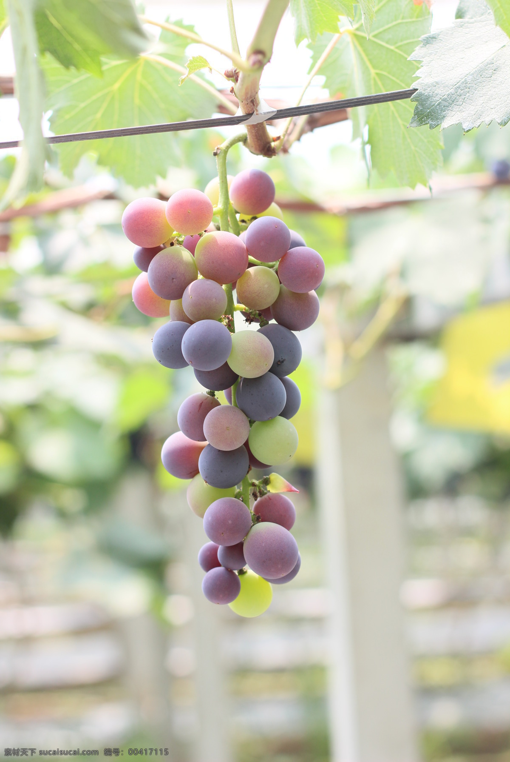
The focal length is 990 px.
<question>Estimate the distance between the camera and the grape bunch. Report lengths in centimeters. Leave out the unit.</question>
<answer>38.7</answer>
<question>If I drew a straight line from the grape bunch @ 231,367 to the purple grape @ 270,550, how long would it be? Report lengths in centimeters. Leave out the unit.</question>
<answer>7.2</answer>
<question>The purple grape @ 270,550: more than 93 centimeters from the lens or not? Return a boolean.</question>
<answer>false</answer>
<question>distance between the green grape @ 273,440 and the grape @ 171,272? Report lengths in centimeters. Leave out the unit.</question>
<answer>7.8</answer>
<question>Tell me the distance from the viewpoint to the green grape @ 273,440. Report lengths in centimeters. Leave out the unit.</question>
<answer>39.3</answer>
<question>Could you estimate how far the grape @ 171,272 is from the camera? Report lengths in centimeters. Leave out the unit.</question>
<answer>38.7</answer>
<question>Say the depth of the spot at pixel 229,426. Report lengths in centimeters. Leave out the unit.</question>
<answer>38.3</answer>
